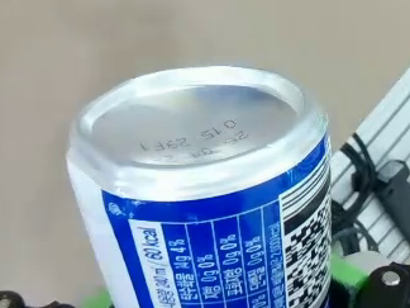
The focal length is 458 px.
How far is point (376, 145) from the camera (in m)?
0.577
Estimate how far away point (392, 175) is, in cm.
54.3
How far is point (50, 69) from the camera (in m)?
0.329
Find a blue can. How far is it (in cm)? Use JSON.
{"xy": [213, 227], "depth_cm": 8.1}
